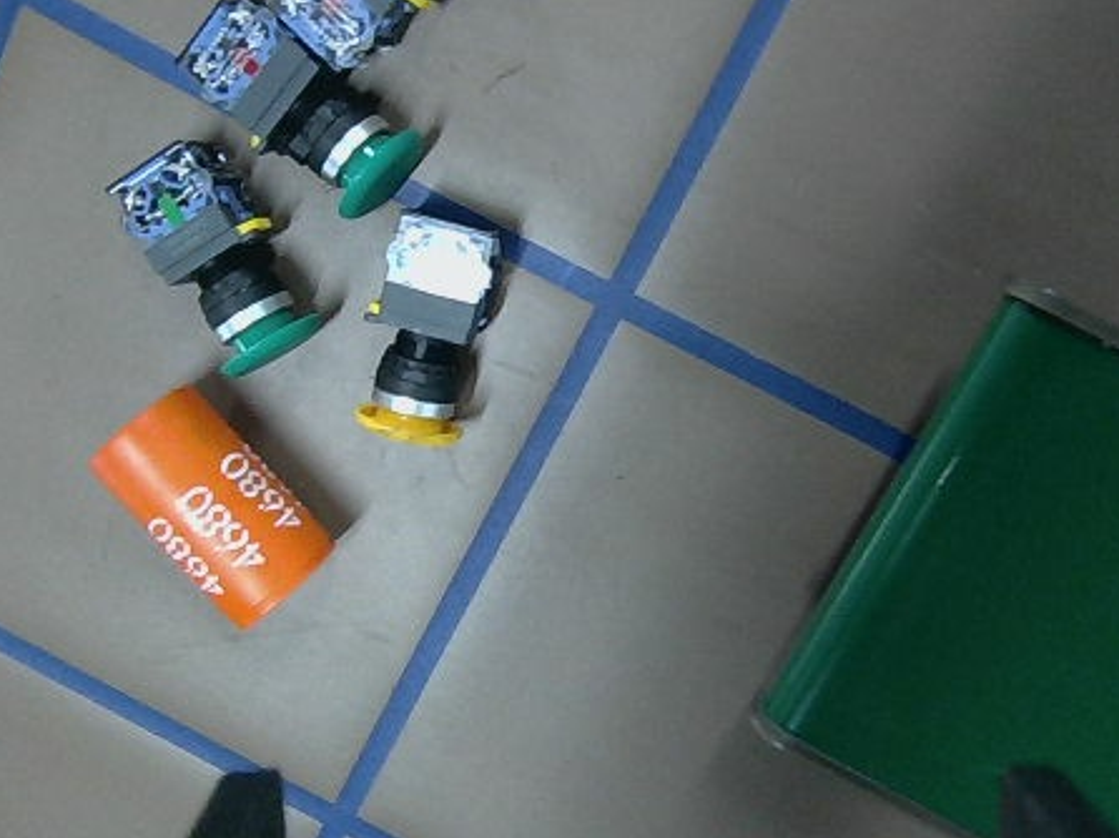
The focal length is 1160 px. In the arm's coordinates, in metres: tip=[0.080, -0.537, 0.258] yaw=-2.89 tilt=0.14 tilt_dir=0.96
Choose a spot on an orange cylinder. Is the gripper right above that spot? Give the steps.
Orange cylinder: at (206, 498)
Where the gripper would land: (667, 382)
Gap right in the picture: about -0.155 m
Gap up in the picture: about -0.032 m
Picture right, in the arm's axes = (cos(yaw), sin(yaw)) = (cos(-2.89), sin(-2.89)) = (-0.969, -0.249)
Picture up, in the arm's axes = (-sin(yaw), cos(yaw)) = (0.249, -0.969)
Move = gap right * picture right + gap up * picture up = -0.155 * (-0.969, -0.249) + (-0.032) * (0.249, -0.969) = (0.142, 0.070) m
New position = tip + move = (0.080, -0.537) + (0.142, 0.070) = (0.222, -0.467) m
Distance to move = sqrt(0.142^2 + 0.070^2) = 0.158 m
Lined up (within 0.02 m)? 0.158 >= 0.02, so no
